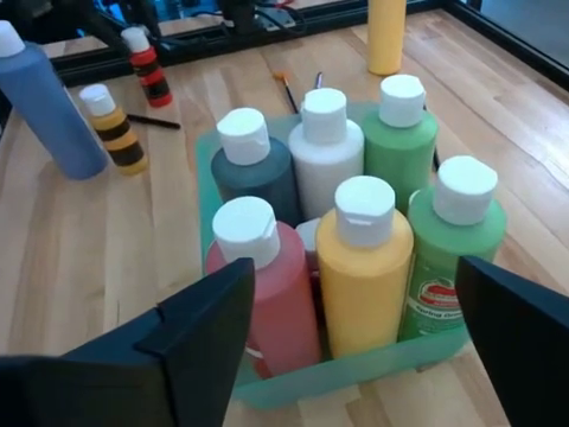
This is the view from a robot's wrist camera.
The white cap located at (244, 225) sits 16 centimeters from the camera.
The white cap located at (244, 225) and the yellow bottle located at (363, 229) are 5 centimeters apart.
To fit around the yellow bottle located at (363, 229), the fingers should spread 4 centimeters.
